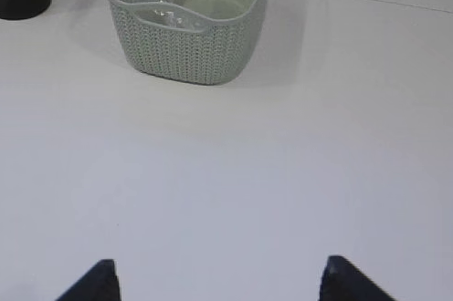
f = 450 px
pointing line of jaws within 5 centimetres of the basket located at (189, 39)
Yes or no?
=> Yes.
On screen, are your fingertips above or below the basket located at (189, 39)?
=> Below.
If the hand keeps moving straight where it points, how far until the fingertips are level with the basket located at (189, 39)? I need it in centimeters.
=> 36.5 centimetres.
